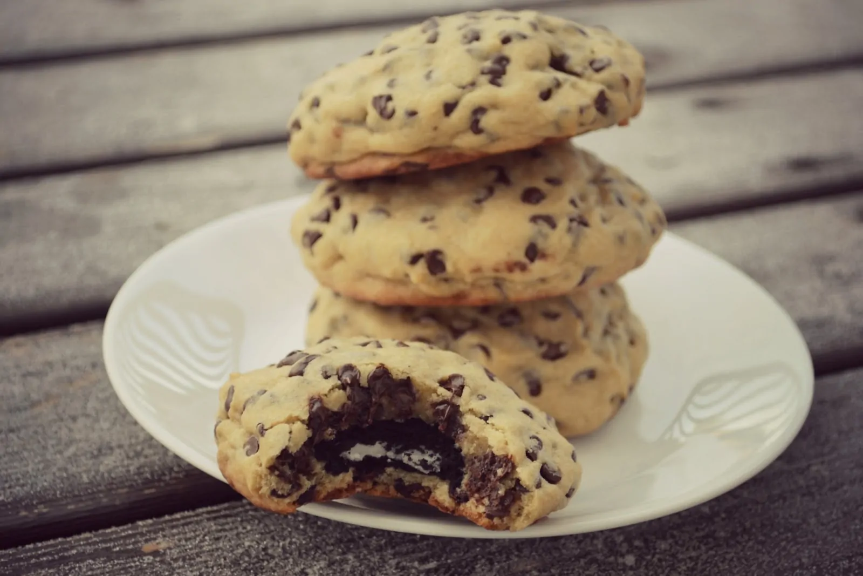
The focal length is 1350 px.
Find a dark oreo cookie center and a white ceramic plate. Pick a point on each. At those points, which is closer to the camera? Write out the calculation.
Dark oreo cookie center: pixel (392, 451), depth ≈ 31.1 cm
White ceramic plate: pixel (631, 461), depth ≈ 34.2 cm
Depths: 31.1 < 34.2
Closer to the camera: dark oreo cookie center
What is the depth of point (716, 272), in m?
0.413
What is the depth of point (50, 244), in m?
0.460
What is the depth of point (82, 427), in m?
0.367
